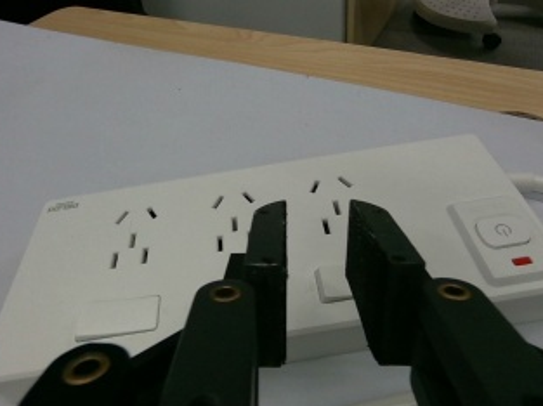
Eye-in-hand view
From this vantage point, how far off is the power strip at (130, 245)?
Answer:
15.9 cm
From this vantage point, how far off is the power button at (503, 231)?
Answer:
14.1 cm
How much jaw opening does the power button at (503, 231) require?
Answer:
1.9 cm
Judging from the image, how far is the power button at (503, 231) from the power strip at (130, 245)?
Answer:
14.9 cm
